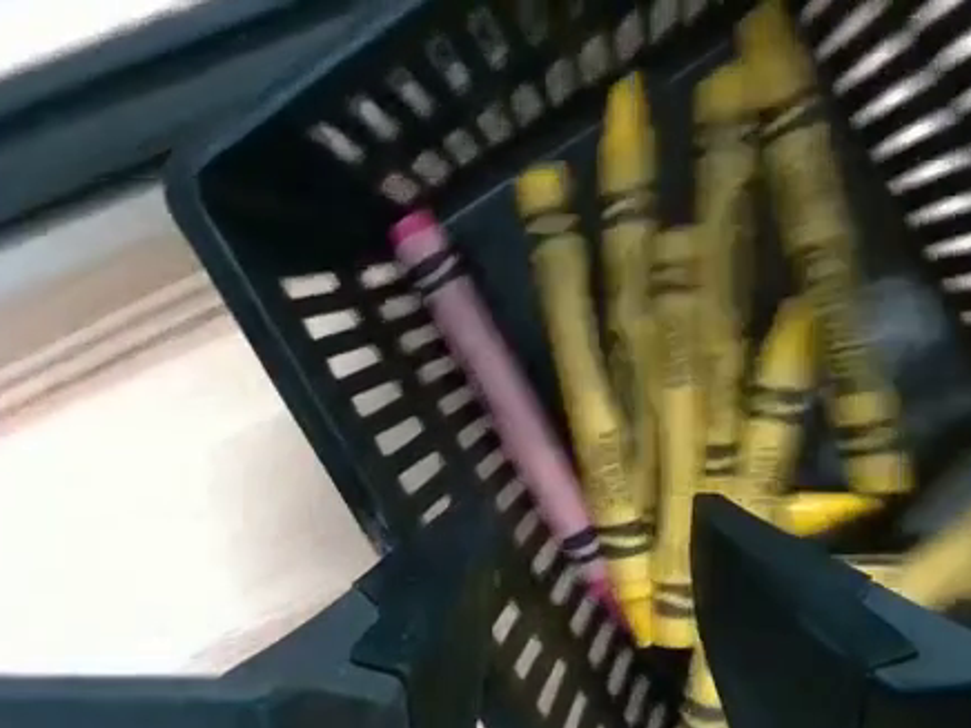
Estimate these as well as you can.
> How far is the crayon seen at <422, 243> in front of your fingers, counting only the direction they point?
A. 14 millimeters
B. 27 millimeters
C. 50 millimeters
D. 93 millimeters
C
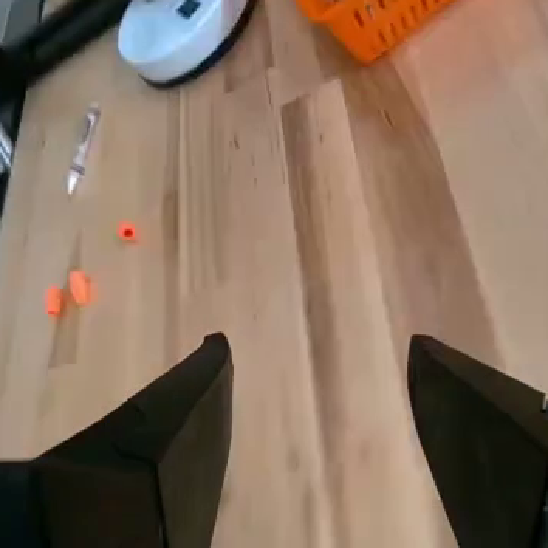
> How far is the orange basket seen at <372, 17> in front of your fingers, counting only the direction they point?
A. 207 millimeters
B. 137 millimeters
A
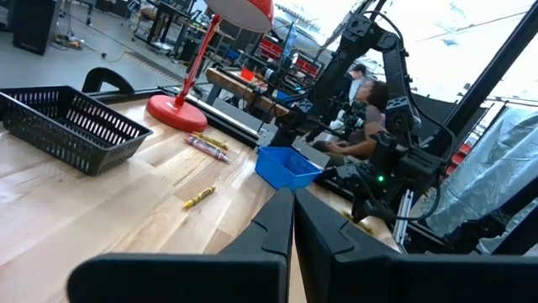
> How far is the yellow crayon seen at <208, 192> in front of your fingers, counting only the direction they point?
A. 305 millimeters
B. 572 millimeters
A
